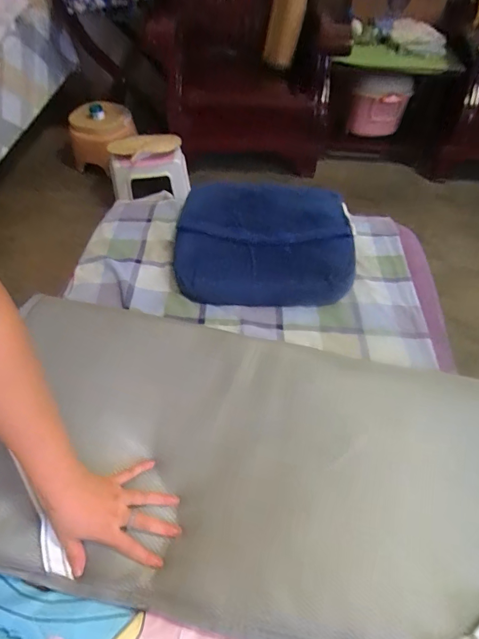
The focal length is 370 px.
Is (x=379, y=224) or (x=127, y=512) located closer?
(x=127, y=512)

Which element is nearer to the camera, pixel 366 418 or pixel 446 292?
pixel 366 418

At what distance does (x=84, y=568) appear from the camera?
1.512 ft

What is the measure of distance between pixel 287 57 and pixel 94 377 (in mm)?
1695

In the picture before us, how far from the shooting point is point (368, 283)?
83.7 cm

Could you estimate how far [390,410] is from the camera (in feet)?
1.870

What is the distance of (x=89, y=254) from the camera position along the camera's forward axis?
85.7 cm

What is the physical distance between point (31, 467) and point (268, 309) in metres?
0.493

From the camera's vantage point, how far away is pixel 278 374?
60.9 centimetres

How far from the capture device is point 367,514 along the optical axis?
49.7cm

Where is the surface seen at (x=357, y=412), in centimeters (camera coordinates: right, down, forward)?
(18.2, 14.4, 57.2)

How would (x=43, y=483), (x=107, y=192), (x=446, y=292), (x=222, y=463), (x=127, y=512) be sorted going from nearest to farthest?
(x=43, y=483) → (x=127, y=512) → (x=222, y=463) → (x=446, y=292) → (x=107, y=192)

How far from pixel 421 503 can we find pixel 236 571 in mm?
263

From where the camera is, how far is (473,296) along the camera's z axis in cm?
124.4

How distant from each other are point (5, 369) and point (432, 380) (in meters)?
0.593

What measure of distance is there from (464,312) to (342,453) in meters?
0.913

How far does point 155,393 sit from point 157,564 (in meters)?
0.241

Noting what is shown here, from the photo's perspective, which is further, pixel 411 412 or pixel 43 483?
pixel 411 412

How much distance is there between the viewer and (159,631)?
16.95 inches

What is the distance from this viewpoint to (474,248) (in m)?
1.493

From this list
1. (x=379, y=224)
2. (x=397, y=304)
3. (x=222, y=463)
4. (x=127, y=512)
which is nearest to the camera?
(x=127, y=512)

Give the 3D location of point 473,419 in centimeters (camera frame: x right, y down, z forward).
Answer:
(35.3, 15.0, 55.8)

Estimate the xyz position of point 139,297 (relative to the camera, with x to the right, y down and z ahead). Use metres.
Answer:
(-0.208, -0.046, 0.785)
